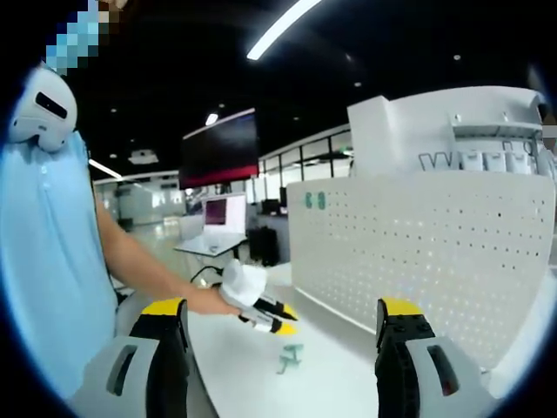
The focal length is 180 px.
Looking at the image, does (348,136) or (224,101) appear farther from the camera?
(348,136)

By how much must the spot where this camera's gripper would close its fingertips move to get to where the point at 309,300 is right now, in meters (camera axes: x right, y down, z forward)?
(0.077, 0.215, 0.416)

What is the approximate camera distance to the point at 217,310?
0.934ft

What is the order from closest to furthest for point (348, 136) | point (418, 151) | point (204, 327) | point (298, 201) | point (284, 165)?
point (204, 327)
point (298, 201)
point (418, 151)
point (348, 136)
point (284, 165)

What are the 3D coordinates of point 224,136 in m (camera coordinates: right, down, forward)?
(-0.294, -0.405, 0.849)

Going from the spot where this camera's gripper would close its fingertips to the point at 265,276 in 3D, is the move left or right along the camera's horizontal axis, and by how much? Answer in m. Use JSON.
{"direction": "left", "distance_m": 0.039}

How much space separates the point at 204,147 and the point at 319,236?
796mm

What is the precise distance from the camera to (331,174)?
408.4cm

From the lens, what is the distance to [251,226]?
3.277 meters

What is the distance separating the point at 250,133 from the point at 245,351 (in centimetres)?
83.1

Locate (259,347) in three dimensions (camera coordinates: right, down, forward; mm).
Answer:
(-51, 303, 345)

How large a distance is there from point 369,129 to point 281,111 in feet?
5.242

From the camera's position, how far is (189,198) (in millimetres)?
4444

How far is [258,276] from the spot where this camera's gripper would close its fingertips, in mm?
178

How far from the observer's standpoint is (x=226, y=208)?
1.024 metres

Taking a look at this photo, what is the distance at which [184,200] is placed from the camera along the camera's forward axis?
457.9cm

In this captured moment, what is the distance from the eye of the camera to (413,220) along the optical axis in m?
0.266

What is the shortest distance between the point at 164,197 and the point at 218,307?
5252 mm

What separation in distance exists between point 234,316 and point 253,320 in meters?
0.216

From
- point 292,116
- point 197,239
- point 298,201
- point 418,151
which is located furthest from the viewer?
point 292,116

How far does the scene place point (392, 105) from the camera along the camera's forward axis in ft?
7.074

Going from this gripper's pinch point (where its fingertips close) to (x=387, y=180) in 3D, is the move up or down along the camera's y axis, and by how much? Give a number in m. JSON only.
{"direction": "up", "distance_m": 0.121}

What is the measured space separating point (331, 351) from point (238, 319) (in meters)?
0.271

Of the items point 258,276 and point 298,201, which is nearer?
point 258,276

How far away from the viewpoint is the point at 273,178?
18.536ft

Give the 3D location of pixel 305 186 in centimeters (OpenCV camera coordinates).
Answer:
(6.6, -8.2, 52.0)

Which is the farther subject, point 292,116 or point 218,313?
point 292,116
